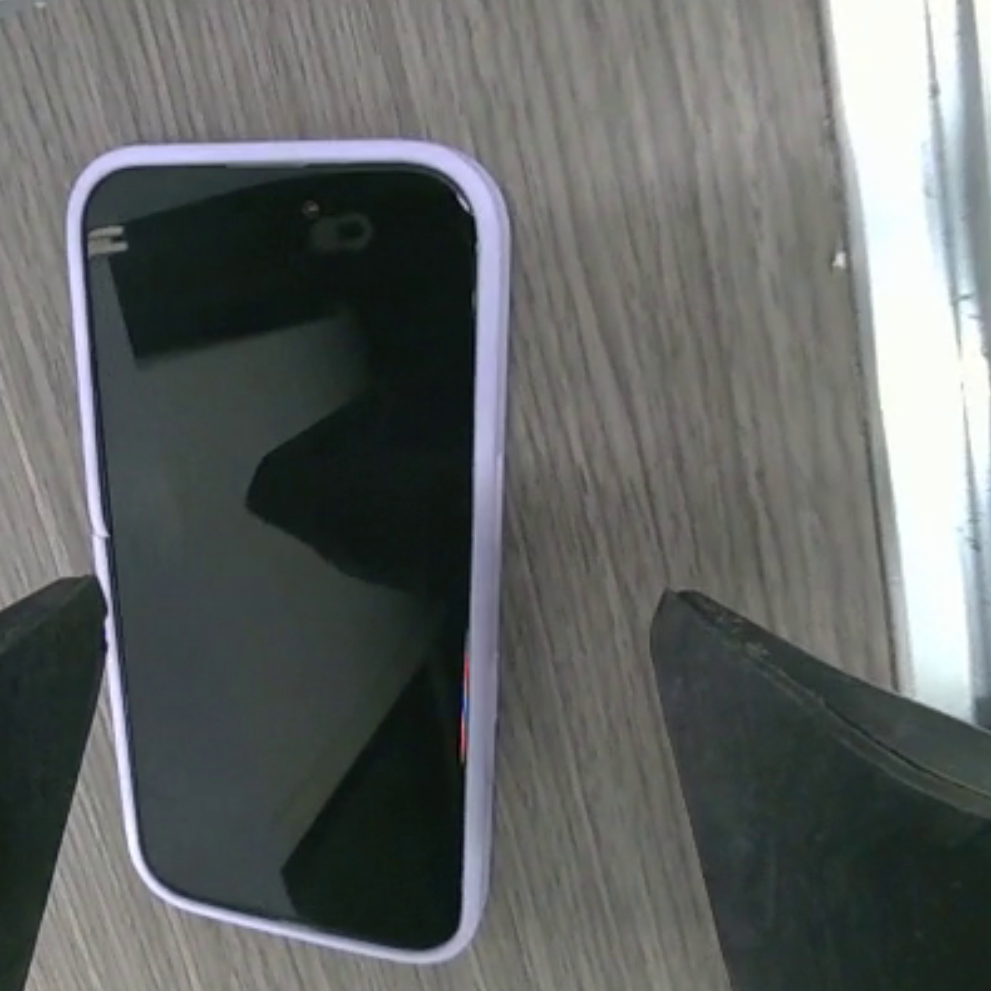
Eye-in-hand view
Operator: Tell me if the tool tip is pointed at the lavender phone @ (289, 548) with no more than 0.01 meters of miss. Reply YES or NO.
Robot: NO.
